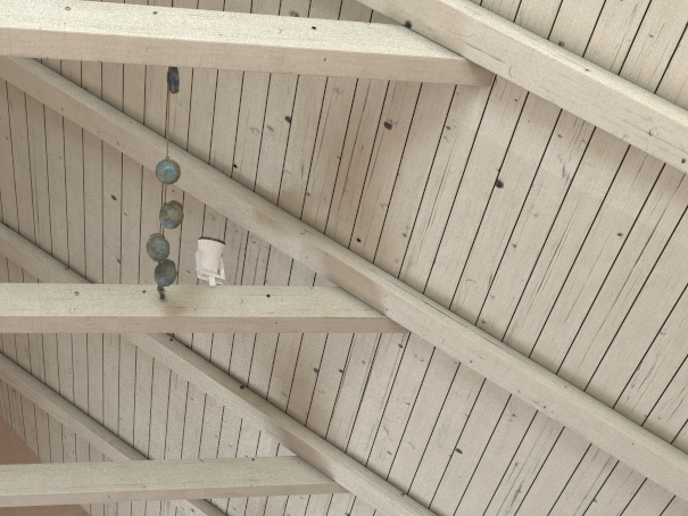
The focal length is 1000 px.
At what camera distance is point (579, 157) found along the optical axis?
1648 millimetres

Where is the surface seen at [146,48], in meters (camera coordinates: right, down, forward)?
(-0.29, -0.31, 1.53)

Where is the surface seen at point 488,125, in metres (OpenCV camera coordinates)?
(0.24, -0.22, 1.72)

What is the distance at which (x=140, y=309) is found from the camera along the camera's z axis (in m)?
1.93

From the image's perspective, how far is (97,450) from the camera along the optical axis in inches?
126

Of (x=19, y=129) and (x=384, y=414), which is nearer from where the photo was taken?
(x=384, y=414)

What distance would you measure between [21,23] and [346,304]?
2.78 ft

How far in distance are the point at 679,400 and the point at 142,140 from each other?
4.04 ft

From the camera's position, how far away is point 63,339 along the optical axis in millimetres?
2938

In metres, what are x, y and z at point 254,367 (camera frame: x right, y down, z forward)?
(-0.22, 0.27, 2.46)

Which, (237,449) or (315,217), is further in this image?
(237,449)

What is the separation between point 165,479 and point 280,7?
114cm

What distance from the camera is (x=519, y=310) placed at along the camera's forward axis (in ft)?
6.16

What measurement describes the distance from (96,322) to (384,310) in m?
0.57

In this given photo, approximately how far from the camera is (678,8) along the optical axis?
144 centimetres

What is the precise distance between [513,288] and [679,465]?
17.4 inches

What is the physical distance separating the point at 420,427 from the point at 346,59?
0.93 metres

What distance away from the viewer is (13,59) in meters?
2.32

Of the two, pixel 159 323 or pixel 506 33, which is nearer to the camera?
pixel 506 33

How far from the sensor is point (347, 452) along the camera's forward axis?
242 cm

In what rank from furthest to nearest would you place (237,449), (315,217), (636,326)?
1. (237,449)
2. (315,217)
3. (636,326)

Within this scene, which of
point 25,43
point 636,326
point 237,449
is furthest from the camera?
point 237,449

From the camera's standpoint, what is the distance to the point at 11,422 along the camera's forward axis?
11.3 ft
